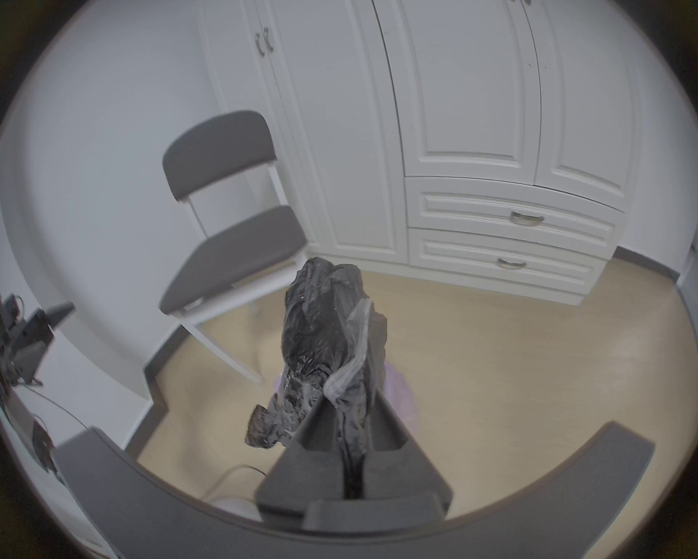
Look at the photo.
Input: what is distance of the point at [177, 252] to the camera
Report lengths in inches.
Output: 30.1
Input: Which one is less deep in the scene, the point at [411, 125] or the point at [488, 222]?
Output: point at [411, 125]
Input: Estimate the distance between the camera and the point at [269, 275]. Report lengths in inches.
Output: 15.6
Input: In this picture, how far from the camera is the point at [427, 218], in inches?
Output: 24.0
